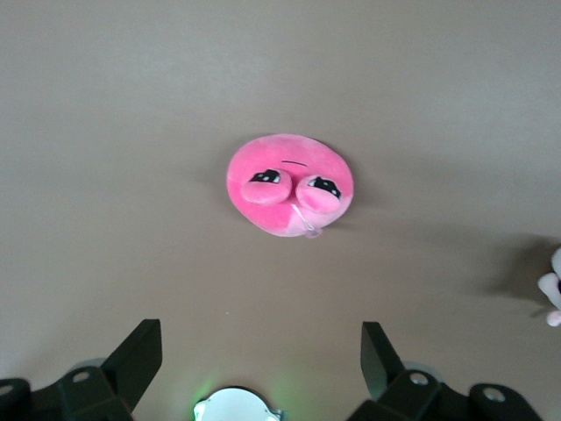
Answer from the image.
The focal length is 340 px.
- camera-to-spot at (176, 201) distance: 61.8 cm
- true distance the spot at (176, 201) to the spot at (250, 392): 42.5 cm
- spatial distance the spot at (249, 244) to the spot at (534, 220): 48.8 cm
